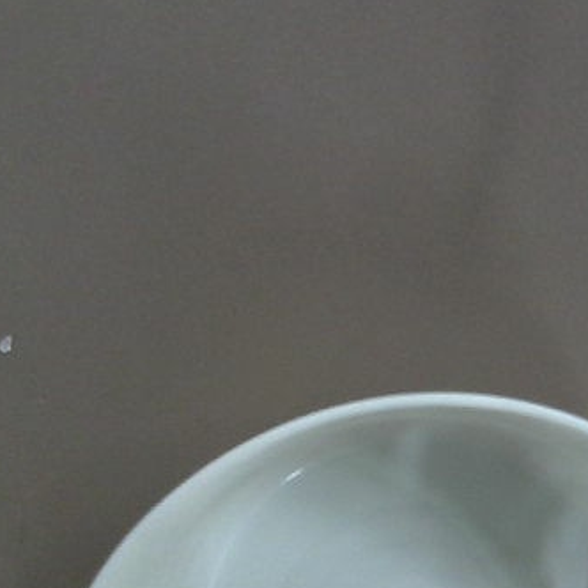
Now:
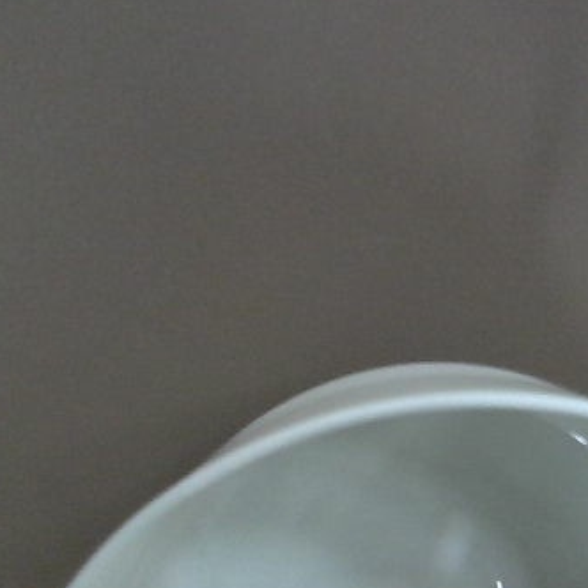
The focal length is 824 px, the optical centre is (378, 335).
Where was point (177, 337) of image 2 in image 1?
[210, 425]
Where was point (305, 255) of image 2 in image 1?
[326, 347]
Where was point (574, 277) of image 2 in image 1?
[574, 361]
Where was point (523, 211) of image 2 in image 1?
[525, 302]
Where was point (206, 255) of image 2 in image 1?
[235, 350]
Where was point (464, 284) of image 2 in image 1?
[473, 370]
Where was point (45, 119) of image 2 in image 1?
[86, 229]
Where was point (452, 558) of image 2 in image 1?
out of view
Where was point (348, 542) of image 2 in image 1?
out of view
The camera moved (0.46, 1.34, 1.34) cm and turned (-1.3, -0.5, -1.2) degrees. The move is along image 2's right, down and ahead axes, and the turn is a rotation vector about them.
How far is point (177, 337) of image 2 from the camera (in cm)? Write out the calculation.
Match in image 1: (210, 425)
Lens distortion: small
Without the rotation = (210, 425) rotated by (1.3, 0.5, 1.2) degrees = (216, 403)
Parallax in y = 403 - 337 = 66 px
Pixels from centre = 403 - 335 = 68 px
Depth = (focal length * move down - pixels from centre * move ahead) / parallax = (824 * 1.34 - 68 * 1.34) / 66 = (1104.16 - 91.12) / 66 = 1013.04 / 66 = 15.3 cm
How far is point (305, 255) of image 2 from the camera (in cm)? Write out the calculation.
Match in image 1: (326, 347)
Lens distortion: small
Without the rotation = (326, 347) rotated by (1.3, 0.5, 1.2) degrees = (333, 327)
Parallax in y = 327 - 255 = 72 px
Pixels from centre = 327 - 335 = -8 px
Depth = (focal length * move down - pixels from centre * move ahead) / parallax = (824 * 1.34 - (-8) * 1.34) / 72 = (1104.16 - (-10.72)) / 72 = 1114.88 / 72 = 15.5 cm
